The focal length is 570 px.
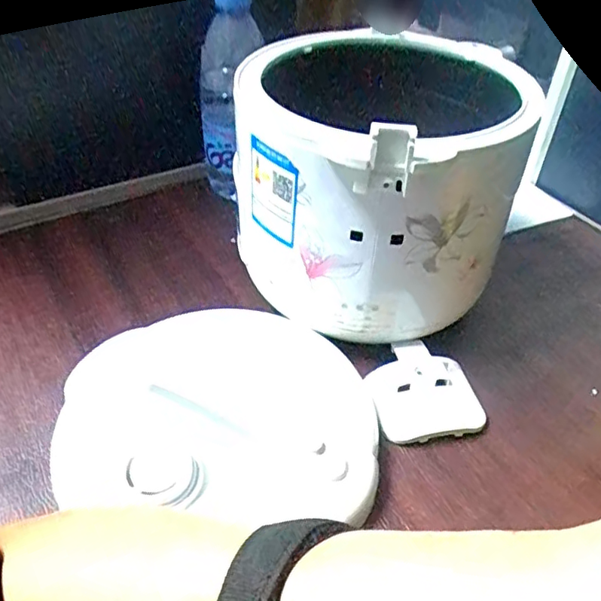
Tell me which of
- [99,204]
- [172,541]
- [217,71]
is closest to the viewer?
[172,541]

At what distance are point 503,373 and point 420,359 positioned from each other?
66 millimetres

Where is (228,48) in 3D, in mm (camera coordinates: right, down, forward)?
(-65, -226, 508)

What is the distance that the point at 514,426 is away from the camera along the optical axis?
39.2 centimetres

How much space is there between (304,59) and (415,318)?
21.2 centimetres

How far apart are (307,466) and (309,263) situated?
130 mm

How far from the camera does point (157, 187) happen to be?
0.607 metres

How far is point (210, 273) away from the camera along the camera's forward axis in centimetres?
81.4

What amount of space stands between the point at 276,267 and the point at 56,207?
0.294 meters

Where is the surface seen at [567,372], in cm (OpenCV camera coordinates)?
(20.3, 5.5, 43.0)

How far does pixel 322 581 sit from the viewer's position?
0.163m

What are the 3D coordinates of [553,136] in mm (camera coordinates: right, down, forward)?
(271, -175, 606)

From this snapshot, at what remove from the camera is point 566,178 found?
2.018ft

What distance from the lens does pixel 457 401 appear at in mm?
398

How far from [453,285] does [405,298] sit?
0.038 metres

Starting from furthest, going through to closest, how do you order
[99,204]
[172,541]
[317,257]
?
[99,204] > [317,257] > [172,541]

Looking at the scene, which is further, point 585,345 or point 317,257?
point 585,345

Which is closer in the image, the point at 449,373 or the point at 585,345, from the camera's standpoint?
the point at 449,373

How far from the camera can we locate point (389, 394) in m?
0.396

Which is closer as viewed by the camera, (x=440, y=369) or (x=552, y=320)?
(x=440, y=369)

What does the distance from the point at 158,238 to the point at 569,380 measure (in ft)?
1.599

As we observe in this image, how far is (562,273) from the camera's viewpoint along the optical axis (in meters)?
0.525

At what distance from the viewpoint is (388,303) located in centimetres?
38.5
